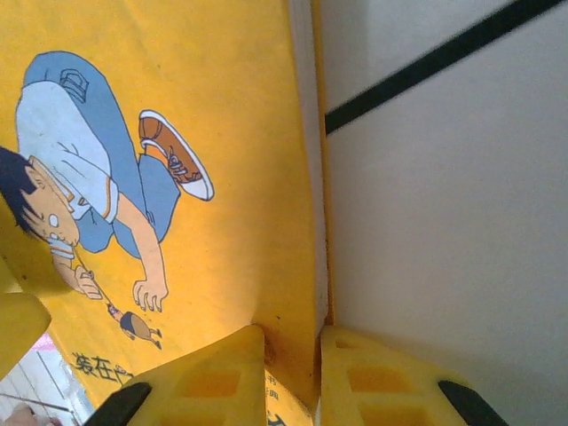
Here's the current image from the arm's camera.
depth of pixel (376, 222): 75 millimeters.
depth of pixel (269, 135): 67 millimeters.
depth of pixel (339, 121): 72 millimeters.
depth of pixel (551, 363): 65 millimeters.
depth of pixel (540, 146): 55 millimeters.
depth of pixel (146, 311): 114 millimeters.
